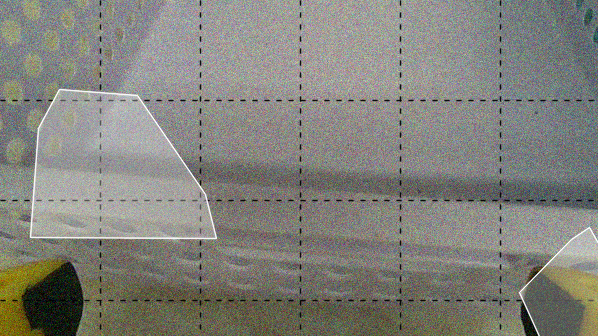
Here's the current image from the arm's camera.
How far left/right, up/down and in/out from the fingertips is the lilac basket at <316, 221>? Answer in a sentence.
Using the gripper's own axes, the move from the fingertips to the lilac basket at <316, 221> is 0.1in right, 0.6in up and 0.1in forward.
